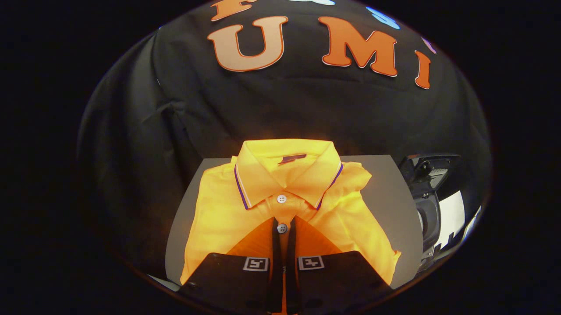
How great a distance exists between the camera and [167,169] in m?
0.513

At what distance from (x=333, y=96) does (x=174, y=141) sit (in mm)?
796

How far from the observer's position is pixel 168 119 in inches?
18.34

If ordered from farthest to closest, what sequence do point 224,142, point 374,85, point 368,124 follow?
1. point 224,142
2. point 368,124
3. point 374,85

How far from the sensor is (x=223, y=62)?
0.407m

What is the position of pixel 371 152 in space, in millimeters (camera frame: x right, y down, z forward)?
(575, -61, 801)

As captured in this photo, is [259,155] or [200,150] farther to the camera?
[200,150]

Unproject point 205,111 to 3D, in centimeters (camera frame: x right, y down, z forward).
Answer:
(-39.6, -28.0, 59.1)

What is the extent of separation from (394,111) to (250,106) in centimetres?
76.5

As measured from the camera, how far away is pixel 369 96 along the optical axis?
0.516 metres

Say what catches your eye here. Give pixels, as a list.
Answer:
- folded polo shirt (219, 210)
- washing machine (431, 196)

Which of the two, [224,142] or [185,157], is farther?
[224,142]

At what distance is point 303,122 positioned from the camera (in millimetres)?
665

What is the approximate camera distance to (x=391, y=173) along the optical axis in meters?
0.219

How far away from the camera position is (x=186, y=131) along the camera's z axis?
23.25 inches

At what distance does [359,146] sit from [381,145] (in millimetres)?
172

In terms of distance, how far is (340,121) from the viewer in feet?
2.129

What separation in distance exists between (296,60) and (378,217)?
2.029 feet
